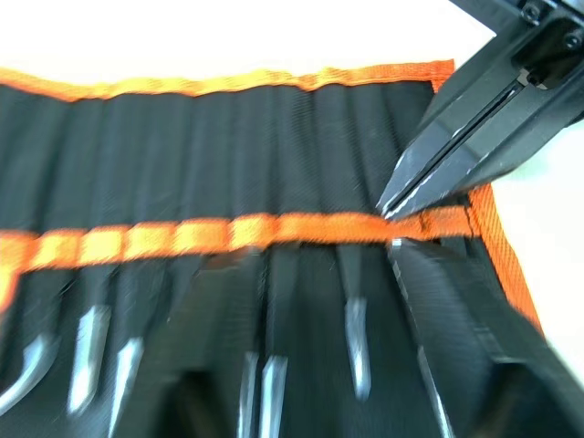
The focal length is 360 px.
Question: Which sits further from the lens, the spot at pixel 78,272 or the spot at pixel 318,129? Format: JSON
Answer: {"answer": "spot at pixel 318,129"}

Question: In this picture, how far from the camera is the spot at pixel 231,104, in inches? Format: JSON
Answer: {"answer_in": 5.5}

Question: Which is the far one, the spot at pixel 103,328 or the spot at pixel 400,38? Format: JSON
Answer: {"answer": "spot at pixel 400,38"}

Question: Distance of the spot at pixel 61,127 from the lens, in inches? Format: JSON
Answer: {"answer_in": 5.1}

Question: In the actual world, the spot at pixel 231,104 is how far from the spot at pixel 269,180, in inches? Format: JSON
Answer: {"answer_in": 1.6}

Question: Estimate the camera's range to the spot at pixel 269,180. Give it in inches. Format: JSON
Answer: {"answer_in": 4.7}

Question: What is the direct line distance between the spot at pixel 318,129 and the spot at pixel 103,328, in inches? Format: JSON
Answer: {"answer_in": 3.7}

